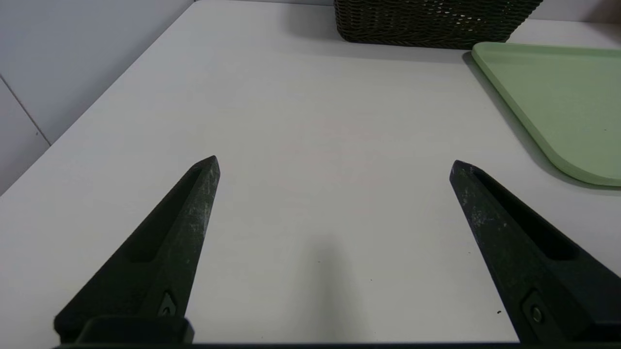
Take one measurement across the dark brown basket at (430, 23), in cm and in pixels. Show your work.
Physical size ≈ 23.7 cm
Edges: (337, 24), (519, 24)
Size in the image = 519 - 337 = 182 px
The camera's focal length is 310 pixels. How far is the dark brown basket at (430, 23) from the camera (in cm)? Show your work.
Distance = focal length * physical size / size in the image = 310 * 23.7 / 182 = 40.4 cm
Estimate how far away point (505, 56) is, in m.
0.423
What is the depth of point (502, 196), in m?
0.097
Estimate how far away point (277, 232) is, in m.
0.210
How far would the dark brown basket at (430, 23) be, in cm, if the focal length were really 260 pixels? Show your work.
Distance = focal length * physical size / size in the image = 260 * 23.7 / 182 = 33.9 cm
